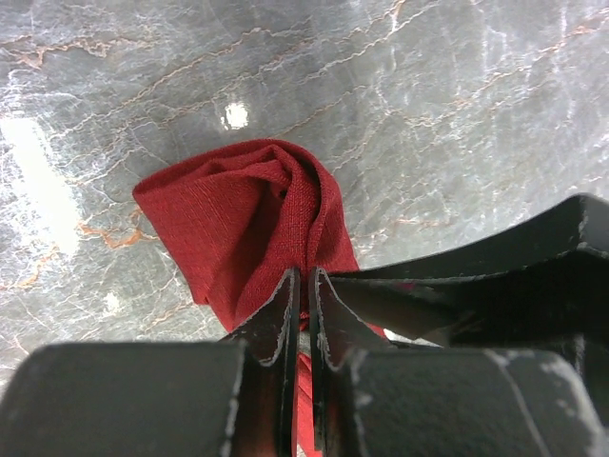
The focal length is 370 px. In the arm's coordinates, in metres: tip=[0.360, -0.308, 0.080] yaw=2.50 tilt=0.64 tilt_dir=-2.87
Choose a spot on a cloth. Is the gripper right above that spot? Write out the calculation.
Cloth: pixel (245, 211)
Spot straight below the gripper: (298, 268)
Error right in the image ≈ -0.014 m
Error up in the image ≈ 0.019 m
Image right, in the arm's axes = (cos(yaw), sin(yaw)) = (cos(2.50), sin(2.50)) = (-0.801, 0.598)
Image up, in the arm's axes = (-sin(yaw), cos(yaw)) = (-0.598, -0.801)
Move = error right × image right + error up × image up = -0.014 × (-0.801, 0.598) + 0.019 × (-0.598, -0.801) = (0.000, -0.024) m
Target = tip + move = (0.360, -0.308) + (0.000, -0.024) = (0.360, -0.332) m
Distance to move = √(0.000² + (-0.024)²) = 0.024 m
Lined up (within 0.02 m)? 0.024 ≥ 0.02, so no
